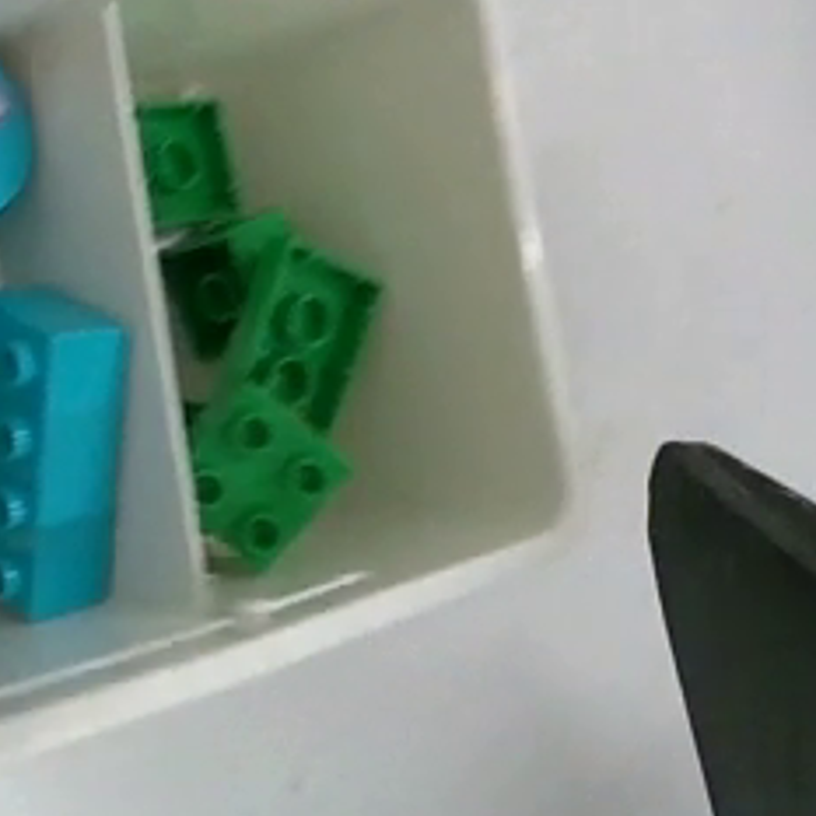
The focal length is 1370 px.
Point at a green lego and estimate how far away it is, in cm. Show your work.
Pixel: (183, 138)
Edge pixels: (178, 104), (197, 222)
Apparent size = sqrt((197 - 178)^2 + (222 - 104)^2) = 120 px
Physical size: about 3.1 cm
Depth = focal length * physical size / apparent size = 1370 * 3.1 / 120 = 35.4 cm
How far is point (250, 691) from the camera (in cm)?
36.1
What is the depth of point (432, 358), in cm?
33.2
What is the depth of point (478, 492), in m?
0.33
